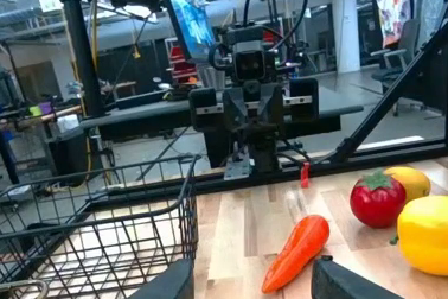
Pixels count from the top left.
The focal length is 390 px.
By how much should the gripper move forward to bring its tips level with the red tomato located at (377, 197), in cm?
36.2 cm
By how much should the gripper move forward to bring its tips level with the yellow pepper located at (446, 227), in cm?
23.5 cm
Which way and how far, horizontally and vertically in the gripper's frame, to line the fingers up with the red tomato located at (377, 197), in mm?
188 mm to the right / 97 mm down
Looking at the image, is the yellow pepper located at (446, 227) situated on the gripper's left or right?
Right
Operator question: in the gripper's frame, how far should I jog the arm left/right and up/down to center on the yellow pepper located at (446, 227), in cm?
20.2 cm to the right / 8.4 cm down
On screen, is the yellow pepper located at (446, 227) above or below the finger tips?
Above
